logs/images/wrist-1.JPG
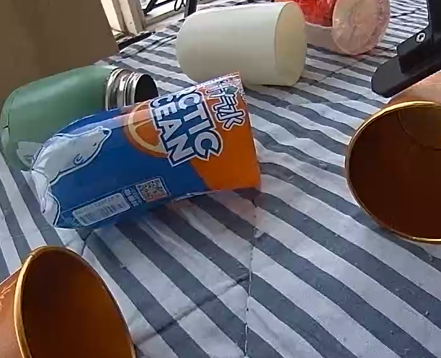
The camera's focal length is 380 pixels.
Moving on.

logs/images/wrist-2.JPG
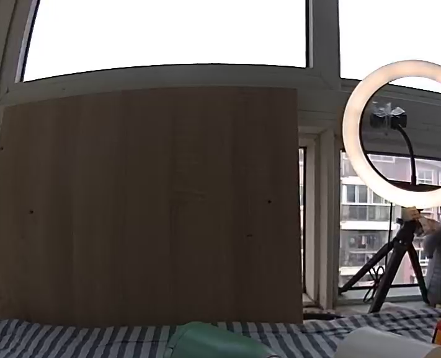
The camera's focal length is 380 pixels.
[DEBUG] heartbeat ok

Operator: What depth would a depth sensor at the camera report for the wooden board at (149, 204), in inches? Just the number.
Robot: 24.7
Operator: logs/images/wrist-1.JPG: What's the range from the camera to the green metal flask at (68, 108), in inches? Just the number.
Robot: 10.6
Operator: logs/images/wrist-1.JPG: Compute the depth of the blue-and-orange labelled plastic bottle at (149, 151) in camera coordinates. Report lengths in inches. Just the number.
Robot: 7.7
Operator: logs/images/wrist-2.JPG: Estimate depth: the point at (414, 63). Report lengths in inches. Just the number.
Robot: 21.5
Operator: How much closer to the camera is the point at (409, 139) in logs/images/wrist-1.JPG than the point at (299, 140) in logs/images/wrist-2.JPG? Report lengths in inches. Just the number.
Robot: 20.7
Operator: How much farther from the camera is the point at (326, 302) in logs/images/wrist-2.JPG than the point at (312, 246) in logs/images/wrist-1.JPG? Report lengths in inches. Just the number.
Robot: 19.7
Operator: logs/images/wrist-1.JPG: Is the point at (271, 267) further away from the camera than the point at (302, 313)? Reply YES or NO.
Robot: YES
